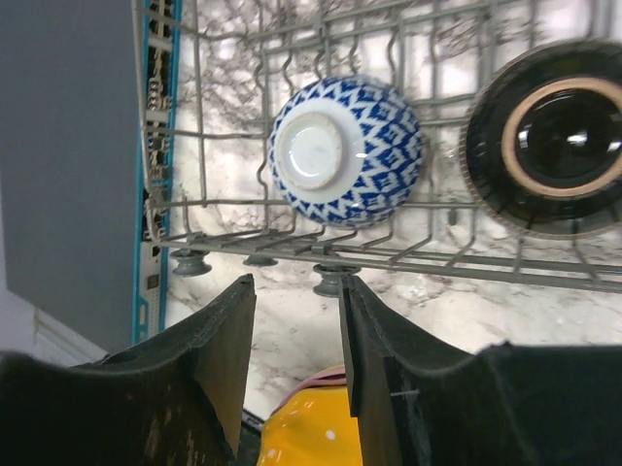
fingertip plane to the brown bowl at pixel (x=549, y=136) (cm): 6.8
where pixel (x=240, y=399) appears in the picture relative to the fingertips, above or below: below
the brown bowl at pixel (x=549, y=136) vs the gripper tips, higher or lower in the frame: higher
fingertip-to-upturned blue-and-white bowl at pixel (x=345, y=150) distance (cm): 11.8
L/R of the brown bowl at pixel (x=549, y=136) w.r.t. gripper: right
